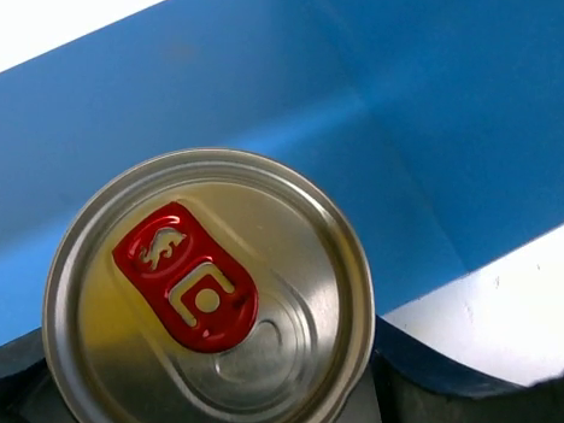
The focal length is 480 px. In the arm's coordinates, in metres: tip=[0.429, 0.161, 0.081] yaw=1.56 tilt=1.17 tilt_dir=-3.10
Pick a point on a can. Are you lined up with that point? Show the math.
Can: pixel (209, 321)
Where the gripper would land, going straight down: (232, 284)
Gap right in the image: about 0.008 m (measured in the arm's xy plane; from this camera angle, the point appears left of the landing spot)
Gap up in the image: about -0.018 m
Image right, in the arm's axes = (cos(yaw), sin(yaw)) = (cos(1.56), sin(1.56)) = (0.011, 1.000)
Image up, in the arm's axes = (-sin(yaw), cos(yaw)) = (-1.000, 0.011)
Move = gap right * image right + gap up * image up = 0.008 * (0.011, 1.000) + (-0.018) * (-1.000, 0.011) = (0.018, 0.008) m
Goal = tip + move = (0.429, 0.161) + (0.018, 0.008) = (0.447, 0.169) m
Distance to move = sqrt(0.018^2 + 0.008^2) = 0.01970 m
Lined up (within 0.02 m)? 0.01970 < 0.02, so yes
